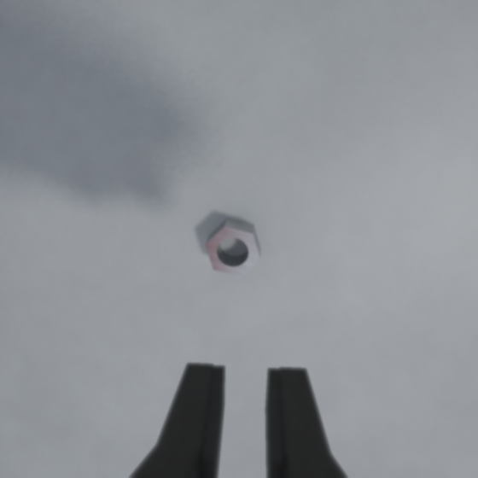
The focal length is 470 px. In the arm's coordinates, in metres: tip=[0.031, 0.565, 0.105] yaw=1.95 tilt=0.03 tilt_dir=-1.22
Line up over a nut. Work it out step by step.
Nut: pixel (227, 259)
Going straight down, the gripper lands at: (257, 256)
Offset right in the image ≈ -0.010 m
Offset up in the image ≈ -0.004 m
Image right, in the arm's axes = (cos(yaw), sin(yaw)) = (cos(1.95), sin(1.95)) = (-0.370, 0.929)
Image up, in the arm's axes = (-sin(yaw), cos(yaw)) = (-0.929, -0.370)
Move = offset right × image right + offset up × image up = -0.010 × (-0.370, 0.929) + (-0.004) × (-0.929, -0.370) = (0.007, -0.008) m
Goal = tip + move = (0.031, 0.565) + (0.007, -0.008) = (0.038, 0.557) m
Length of the move = √(0.007² + (-0.008)²) = 0.011 m
Lined up before the move (within 0.02 m)? 0.011 < 0.02, so yes
